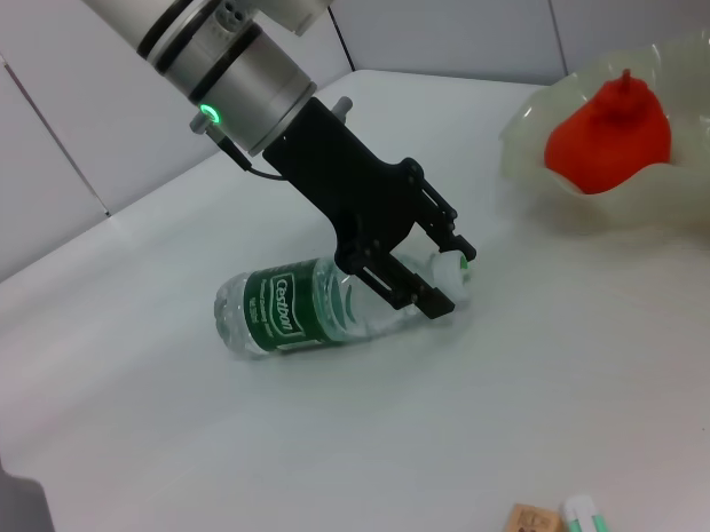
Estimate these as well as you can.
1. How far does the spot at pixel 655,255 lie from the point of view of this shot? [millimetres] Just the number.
436
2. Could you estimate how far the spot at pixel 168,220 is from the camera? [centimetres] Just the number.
81.1
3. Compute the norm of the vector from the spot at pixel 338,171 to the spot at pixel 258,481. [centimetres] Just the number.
18.7
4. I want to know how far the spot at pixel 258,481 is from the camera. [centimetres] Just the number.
40.8
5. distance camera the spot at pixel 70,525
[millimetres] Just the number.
440
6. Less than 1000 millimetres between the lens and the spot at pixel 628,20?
Yes
